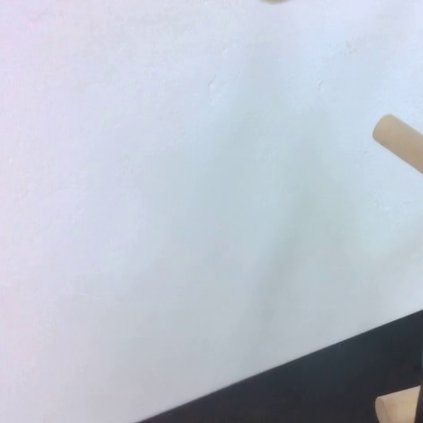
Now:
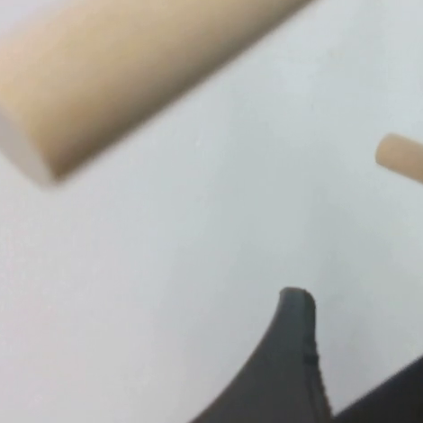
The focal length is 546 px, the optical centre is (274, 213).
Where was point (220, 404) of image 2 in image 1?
on the gripper
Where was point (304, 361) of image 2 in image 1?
on the gripper
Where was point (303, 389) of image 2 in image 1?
on the gripper
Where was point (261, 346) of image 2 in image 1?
on the gripper
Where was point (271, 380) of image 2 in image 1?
on the gripper
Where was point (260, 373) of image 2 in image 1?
on the gripper
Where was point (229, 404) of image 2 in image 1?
on the gripper
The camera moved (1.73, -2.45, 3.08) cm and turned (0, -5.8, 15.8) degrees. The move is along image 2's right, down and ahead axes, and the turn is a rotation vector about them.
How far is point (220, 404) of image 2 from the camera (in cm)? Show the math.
In image 1: it moves with the camera, so can't triangulate
Estimated depth: about 6.7 cm
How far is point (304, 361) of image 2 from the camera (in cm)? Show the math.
In image 1: it moves with the camera, so can't triangulate
Estimated depth: about 8.1 cm
